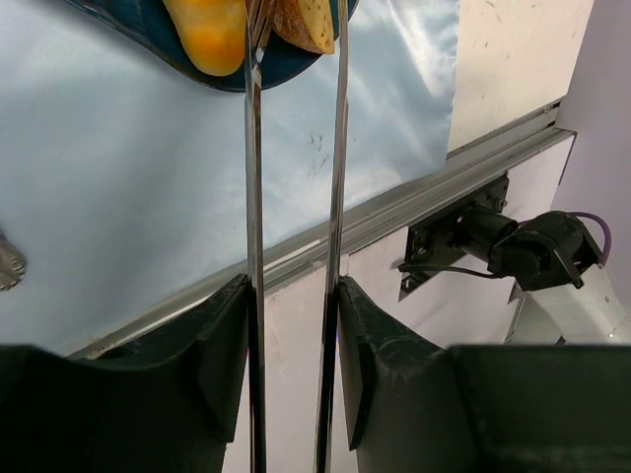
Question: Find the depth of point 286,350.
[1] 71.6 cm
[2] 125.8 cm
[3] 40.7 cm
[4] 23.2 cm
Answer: [3] 40.7 cm

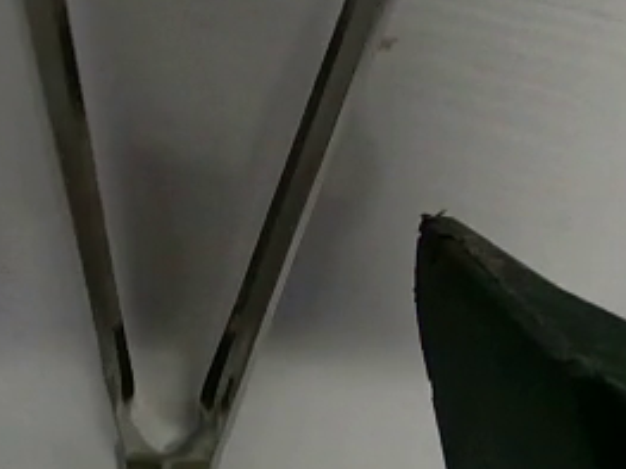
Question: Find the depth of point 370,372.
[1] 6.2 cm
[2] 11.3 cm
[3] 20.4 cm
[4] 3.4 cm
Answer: [3] 20.4 cm

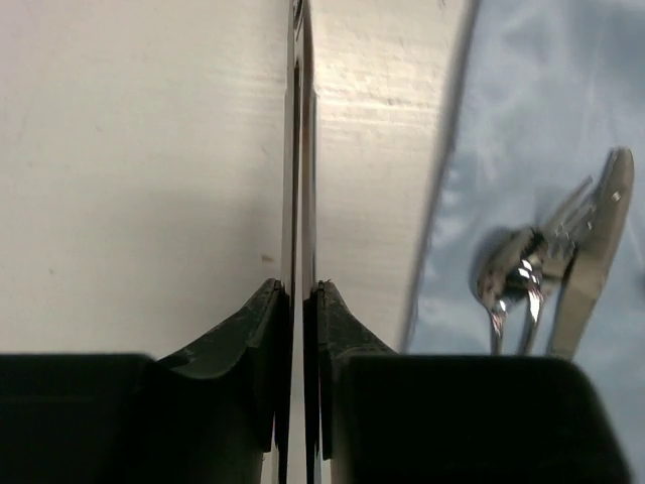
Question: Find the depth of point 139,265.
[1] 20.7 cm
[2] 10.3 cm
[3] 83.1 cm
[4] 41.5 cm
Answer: [1] 20.7 cm

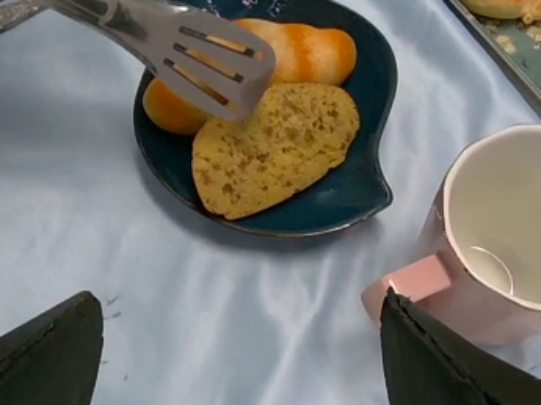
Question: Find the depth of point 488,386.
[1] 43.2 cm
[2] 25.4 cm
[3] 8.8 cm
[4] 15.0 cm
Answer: [3] 8.8 cm

